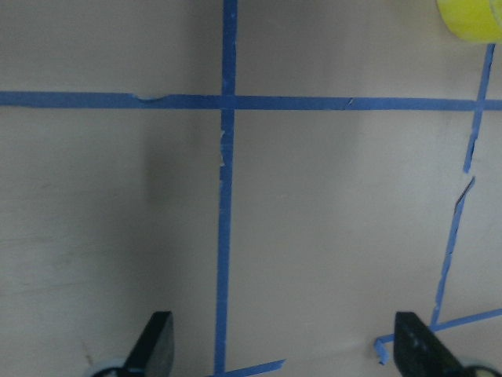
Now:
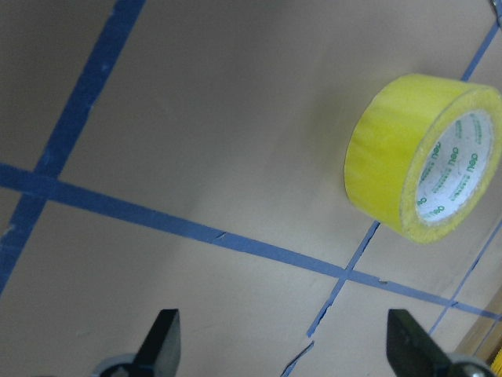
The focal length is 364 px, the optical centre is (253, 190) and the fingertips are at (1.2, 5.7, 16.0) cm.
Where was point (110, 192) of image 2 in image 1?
[267, 93]
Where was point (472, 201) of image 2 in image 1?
out of view
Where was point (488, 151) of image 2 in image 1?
out of view
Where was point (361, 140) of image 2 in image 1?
out of view
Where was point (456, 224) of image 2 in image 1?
out of view
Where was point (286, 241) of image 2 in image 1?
[408, 91]
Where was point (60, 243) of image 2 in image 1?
[251, 135]
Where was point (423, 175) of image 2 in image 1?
out of view
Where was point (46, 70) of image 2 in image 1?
[205, 31]
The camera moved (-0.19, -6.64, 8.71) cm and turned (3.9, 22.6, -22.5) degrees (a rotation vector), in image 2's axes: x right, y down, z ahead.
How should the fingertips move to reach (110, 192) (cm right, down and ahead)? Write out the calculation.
Same point in image 1: (267, 93)
Lens distortion: small
Corrected for the turn = (267, 93) rotated by (-3.9, -22.6, 22.5) degrees = (156, 100)
Disparity in y = 100 - 192 = -92 px
Pixels from centre = 100 - 190 = -90 px
Depth = (focal length * move down - pixels from centre * move ahead) / disparity = (364 * (-6.64) - (-90) * 8.71) / (-92) = (-2416.96 - (-783.9)) / (-92) = -1633.06 / (-92) = 17.8 cm
Right of the camera = (x - centre x) * depth / focal length = (110 - 253) * 17.8 / 364 = -7.0 cm
Down from the camera = (y - centre y) * depth / focal length = (192 - 190) * 17.8 / 364 = 0.1 cm
From the fingertips = (right, down, depth) - fingertips = (-7.0, 0.1, 17.8) - (1.2, 5.7, 16.0) = (-8.2, -5.6, 1.8) cm
Between the fingers? no
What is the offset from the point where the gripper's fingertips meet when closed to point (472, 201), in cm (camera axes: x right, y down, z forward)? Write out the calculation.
Same point in image 1: out of view, so can't triangulate
Depth ~ 28.4 cm
Right of the camera = (x - centre x) * depth / focal length = (472 - 253) * 28.4 / 364 = 17.1 cm
Down from the camera = (y - centre y) * depth / focal length = (201 - 190) * 28.4 / 364 = 0.9 cm
From the fingertips = (right, down, depth) - fingertips = (17.1, 0.9, 28.4) - (1.2, 5.7, 16.0) = (15.9, -4.8, 12.4) cm
Between the fingers? no
